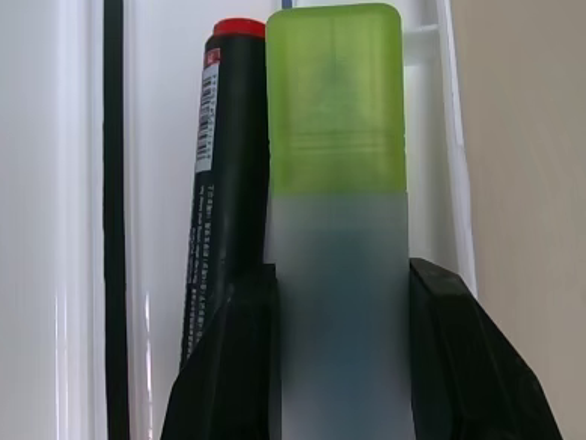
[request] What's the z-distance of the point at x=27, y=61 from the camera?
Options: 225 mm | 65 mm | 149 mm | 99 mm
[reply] 149 mm
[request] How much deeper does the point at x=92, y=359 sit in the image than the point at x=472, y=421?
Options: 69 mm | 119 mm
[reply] 69 mm
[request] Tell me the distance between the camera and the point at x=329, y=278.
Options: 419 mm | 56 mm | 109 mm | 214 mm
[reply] 109 mm
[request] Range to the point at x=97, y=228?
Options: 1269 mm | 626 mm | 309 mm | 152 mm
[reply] 152 mm
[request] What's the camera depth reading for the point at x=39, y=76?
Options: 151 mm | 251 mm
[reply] 151 mm
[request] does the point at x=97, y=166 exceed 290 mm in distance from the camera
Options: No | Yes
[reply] No
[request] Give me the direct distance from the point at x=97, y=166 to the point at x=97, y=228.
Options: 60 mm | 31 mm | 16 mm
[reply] 16 mm
